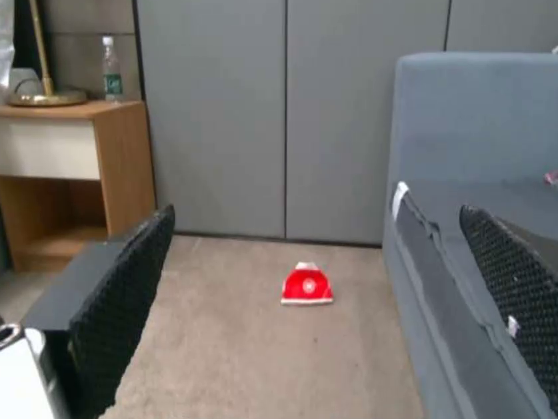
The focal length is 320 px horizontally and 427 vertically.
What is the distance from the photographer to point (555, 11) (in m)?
1.034

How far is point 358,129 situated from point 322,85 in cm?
18.6

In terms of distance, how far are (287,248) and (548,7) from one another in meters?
1.084

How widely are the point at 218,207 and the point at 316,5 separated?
2.309 ft

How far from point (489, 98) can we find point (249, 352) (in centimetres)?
92.1

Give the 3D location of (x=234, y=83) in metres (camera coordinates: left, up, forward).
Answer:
(0.173, 0.363, 1.249)

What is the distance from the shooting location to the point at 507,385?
389mm

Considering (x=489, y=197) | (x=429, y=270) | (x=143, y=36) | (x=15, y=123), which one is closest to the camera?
(x=429, y=270)

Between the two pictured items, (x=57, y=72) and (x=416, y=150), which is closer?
(x=416, y=150)

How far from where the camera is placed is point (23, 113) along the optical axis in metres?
1.017

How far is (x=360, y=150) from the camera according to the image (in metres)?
1.259

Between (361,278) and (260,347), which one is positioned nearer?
(260,347)

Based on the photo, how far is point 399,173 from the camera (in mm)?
1073

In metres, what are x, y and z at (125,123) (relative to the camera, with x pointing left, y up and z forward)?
(0.543, 0.229, 1.158)

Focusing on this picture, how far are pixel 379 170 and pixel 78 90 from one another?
3.992 ft

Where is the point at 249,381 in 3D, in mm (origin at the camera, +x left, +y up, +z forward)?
(74, -310, 784)

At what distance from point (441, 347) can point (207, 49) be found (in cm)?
107.3

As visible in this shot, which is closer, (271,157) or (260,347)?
(260,347)

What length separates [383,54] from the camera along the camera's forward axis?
1.153 m

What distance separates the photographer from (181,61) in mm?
1250

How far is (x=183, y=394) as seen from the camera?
0.754m

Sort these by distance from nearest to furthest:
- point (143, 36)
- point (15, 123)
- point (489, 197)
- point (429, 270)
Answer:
point (429, 270), point (489, 197), point (15, 123), point (143, 36)

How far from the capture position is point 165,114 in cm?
130.9
